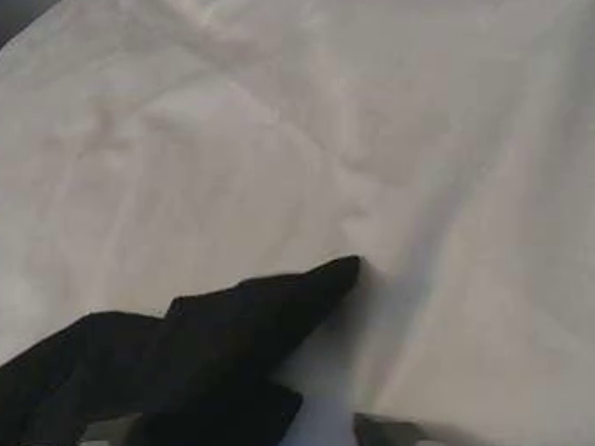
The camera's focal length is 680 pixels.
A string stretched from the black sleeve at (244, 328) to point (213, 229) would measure 114 mm.
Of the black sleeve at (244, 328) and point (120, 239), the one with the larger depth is point (120, 239).
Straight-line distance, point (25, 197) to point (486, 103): 386 mm.
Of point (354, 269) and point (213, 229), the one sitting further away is point (213, 229).
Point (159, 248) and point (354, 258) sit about 148 mm from each other.
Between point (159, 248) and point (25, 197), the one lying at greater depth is point (25, 197).
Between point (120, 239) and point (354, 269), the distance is 192 mm.
